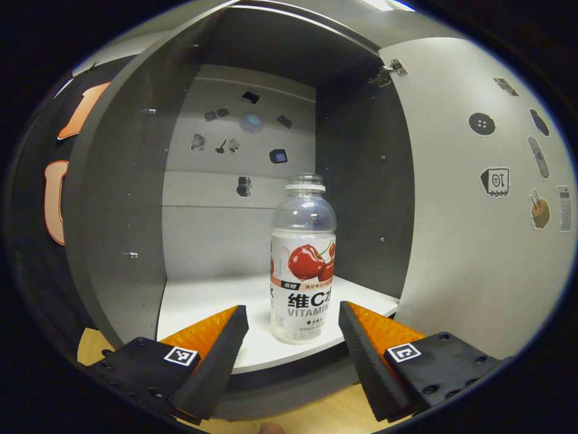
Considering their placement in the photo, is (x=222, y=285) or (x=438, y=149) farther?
(x=222, y=285)

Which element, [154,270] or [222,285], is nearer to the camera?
[154,270]

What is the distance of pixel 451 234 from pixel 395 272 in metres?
0.124

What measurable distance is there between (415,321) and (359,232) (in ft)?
0.725

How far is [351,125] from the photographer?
1.243 feet

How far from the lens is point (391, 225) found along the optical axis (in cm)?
29.7

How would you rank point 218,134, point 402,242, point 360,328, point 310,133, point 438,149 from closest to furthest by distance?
point 360,328, point 438,149, point 402,242, point 218,134, point 310,133

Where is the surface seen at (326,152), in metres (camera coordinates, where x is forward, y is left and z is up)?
(0.460, -0.094, 0.186)

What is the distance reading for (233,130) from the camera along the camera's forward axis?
399 millimetres

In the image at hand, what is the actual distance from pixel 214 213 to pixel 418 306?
1.385ft

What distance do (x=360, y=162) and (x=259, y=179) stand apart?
224 millimetres

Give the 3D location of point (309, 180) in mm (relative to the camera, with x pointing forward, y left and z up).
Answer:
(181, -20, 40)

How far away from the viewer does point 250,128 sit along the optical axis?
417 mm

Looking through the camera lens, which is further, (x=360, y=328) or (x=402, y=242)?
(x=402, y=242)

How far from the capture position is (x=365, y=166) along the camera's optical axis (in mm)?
351

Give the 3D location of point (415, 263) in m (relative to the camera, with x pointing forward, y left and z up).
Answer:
(0.239, -0.193, -0.080)

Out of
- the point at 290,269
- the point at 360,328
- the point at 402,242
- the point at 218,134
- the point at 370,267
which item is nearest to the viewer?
the point at 360,328

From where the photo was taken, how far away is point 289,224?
0.176 metres

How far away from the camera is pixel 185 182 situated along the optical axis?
349 mm

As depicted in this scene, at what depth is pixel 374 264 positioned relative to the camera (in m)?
0.323

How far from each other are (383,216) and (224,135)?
1.270 feet

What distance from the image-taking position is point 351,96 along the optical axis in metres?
0.369

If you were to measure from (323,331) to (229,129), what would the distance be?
477 millimetres
